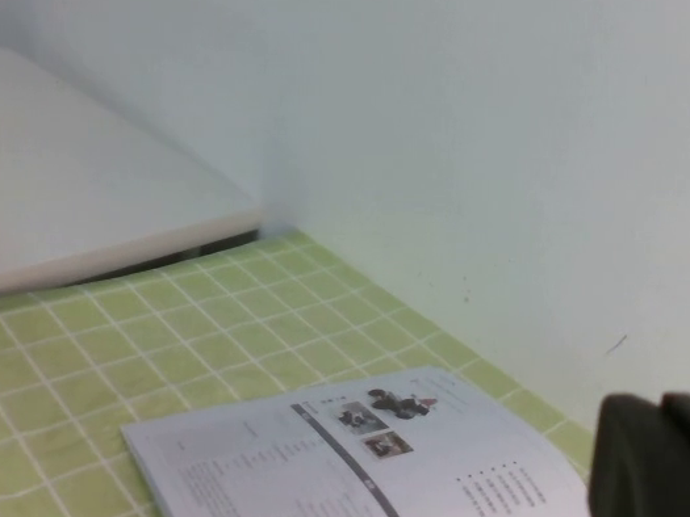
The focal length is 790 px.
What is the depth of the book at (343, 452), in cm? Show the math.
True size ≈ 31.5 cm
Edges: (130, 452), (560, 452)
Size in pixels = 560 − 130 = 430 px
Distance = focal length × true size ÷ size in pixels = 790 × 31.5 ÷ 430 = 57.9 cm
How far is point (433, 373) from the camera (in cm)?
71.3
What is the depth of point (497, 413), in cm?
64.2
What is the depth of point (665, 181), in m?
0.59
